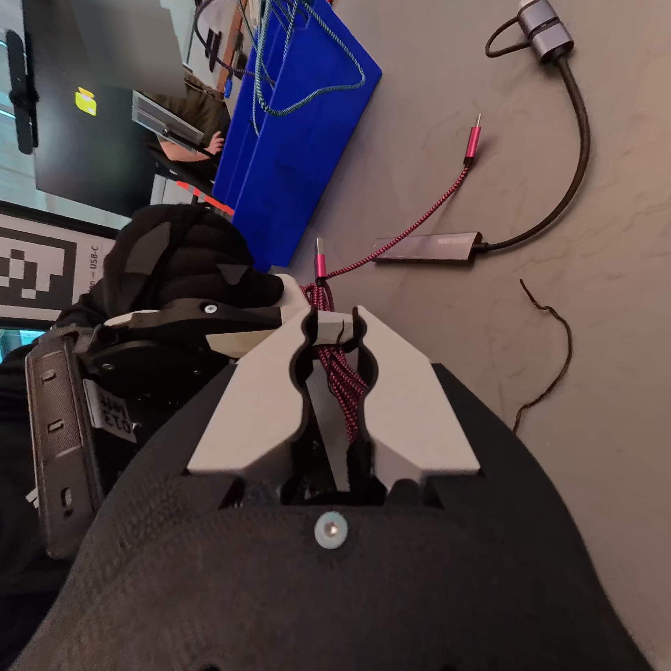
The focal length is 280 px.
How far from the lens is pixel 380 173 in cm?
29.0

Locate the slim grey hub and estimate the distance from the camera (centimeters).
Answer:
[428, 247], 21.8 centimeters

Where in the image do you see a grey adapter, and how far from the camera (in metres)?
(544, 36), 0.166 metres

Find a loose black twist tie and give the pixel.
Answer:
[570,349]

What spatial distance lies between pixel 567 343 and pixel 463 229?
0.339 feet

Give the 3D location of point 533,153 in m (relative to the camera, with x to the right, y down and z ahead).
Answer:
(0.122, -0.112, 0.173)

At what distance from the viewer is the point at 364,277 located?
287 mm

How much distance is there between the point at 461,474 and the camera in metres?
0.06

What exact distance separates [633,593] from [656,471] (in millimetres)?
52

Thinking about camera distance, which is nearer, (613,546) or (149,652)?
(149,652)

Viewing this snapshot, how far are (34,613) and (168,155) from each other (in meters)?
1.98

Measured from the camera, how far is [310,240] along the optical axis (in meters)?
0.40

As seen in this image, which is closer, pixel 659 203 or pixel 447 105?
pixel 659 203

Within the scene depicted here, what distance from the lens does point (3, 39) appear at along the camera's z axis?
293.3 cm

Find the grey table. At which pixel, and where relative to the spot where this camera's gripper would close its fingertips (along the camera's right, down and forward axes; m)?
[599,472], offset (0.122, 0.078, -0.022)

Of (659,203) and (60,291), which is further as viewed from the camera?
(60,291)

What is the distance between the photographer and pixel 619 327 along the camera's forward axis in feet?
0.43

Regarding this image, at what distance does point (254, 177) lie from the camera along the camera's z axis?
1.077ft

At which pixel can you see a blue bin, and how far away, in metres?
[301, 145], 0.326 metres

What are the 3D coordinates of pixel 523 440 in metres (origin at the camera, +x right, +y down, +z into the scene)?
(0.104, 0.058, 0.156)

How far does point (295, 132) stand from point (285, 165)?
35 millimetres

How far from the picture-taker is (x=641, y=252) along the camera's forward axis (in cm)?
12.9
